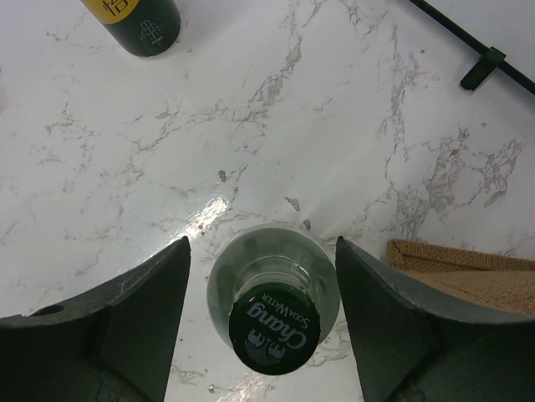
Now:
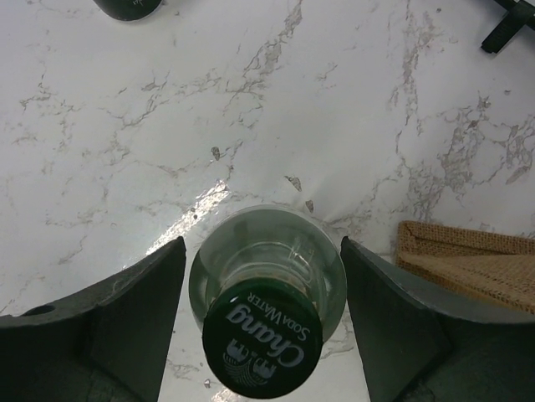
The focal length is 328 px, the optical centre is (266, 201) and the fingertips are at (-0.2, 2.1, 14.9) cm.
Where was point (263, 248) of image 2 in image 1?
[270, 261]
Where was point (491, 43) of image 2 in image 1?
[468, 82]
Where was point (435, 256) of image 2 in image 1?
[419, 272]
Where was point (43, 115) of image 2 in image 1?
[65, 140]
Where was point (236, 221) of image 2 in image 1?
[245, 238]
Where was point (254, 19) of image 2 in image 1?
[258, 56]
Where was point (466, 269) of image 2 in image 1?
[443, 283]
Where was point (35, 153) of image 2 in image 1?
[57, 174]
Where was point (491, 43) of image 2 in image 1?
[468, 81]
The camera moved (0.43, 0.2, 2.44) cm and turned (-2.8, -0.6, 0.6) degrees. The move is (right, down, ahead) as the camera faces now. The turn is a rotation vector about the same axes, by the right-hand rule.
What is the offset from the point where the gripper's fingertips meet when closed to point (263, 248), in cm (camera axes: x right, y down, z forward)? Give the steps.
Same point in image 1: (270, 261)
Lens distortion: small
Corrected for the turn = (270, 261) rotated by (2.8, 0.6, -0.6) degrees = (274, 245)
Disparity in x = 274 - 263 = 11 px
Pixels from centre = 274 - 266 = 8 px
Depth = (focal length * move right - pixels from centre * move ahead) / disparity = (328 * 0.43 - 8 * 2.44) / 11 = (141.04 - 19.52) / 11 = 121.52 / 11 = 11.0 cm
Right of the camera = (x - centre x) * depth / focal length = (263 - 266) * 11.0 / 328 = -0.1 cm
Down from the camera = (y - centre y) * depth / focal length = (248 - 201) * 11.0 / 328 = 1.6 cm
From the fingertips = (right, down, depth) - fingertips = (-0.1, 1.6, 11.0) - (-0.2, 2.1, 14.9) = (0.1, -0.5, -3.9) cm
Is that point where the fingertips would close? no
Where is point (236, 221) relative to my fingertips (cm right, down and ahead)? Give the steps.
Same point in image 1: (245, 238)
Lens distortion: small
Corrected for the turn = (245, 238) rotated by (2.8, 0.6, -0.6) degrees = (249, 222)
Disparity in x = 249 - 236 = 13 px
Pixels from centre = 249 - 266 = -17 px
Depth = (focal length * move right - pixels from centre * move ahead) / disparity = (328 * 0.43 - (-17) * 2.44) / 13 = (141.04 - (-41.48)) / 13 = 182.52 / 13 = 14.0 cm
Right of the camera = (x - centre x) * depth / focal length = (236 - 266) * 14.0 / 328 = -1.3 cm
Down from the camera = (y - centre y) * depth / focal length = (221 - 201) * 14.0 / 328 = 0.9 cm
From the fingertips = (right, down, depth) - fingertips = (-1.3, 0.9, 14.0) - (-0.2, 2.1, 14.9) = (-1.1, -1.2, -0.9) cm
Is that point where the fingertips would close? maybe
